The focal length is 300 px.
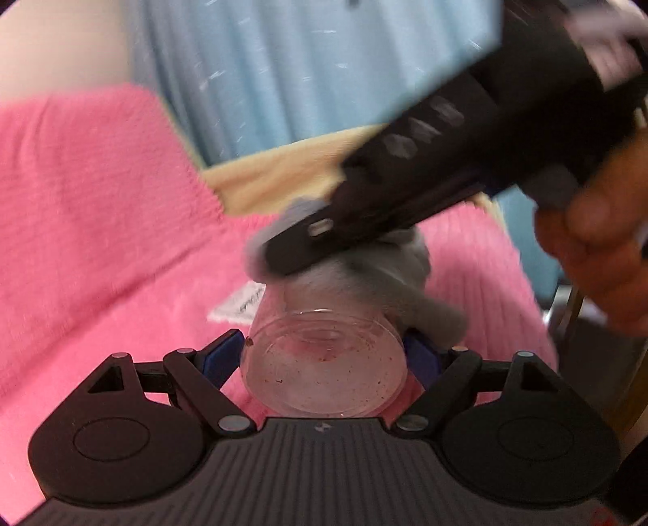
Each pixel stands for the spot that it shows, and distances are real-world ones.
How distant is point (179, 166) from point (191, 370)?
64.8cm

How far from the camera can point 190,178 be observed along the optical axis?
62.6cm

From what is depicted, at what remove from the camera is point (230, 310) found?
31.5 cm

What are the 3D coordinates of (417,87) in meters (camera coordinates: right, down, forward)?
(0.206, -0.390, 0.555)

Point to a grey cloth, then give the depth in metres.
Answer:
[389,279], 0.124 metres

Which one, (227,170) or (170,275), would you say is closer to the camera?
(170,275)

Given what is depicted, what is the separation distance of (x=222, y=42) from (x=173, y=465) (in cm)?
92.1

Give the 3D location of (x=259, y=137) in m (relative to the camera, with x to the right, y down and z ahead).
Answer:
(-0.183, -0.362, 0.787)

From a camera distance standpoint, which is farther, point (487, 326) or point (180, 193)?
point (180, 193)

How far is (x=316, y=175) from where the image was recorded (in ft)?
1.90

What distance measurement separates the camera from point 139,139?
515mm

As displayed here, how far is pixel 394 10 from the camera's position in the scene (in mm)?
470

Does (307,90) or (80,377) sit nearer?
(80,377)

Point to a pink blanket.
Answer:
(101, 243)

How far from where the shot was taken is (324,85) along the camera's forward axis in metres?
0.63

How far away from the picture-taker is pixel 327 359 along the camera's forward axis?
0.13 m

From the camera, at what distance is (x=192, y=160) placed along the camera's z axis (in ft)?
2.23

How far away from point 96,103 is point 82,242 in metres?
0.33

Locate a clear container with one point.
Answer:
(324,364)

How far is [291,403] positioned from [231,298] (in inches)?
9.29

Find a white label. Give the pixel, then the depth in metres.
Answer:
(239, 304), 0.325 metres
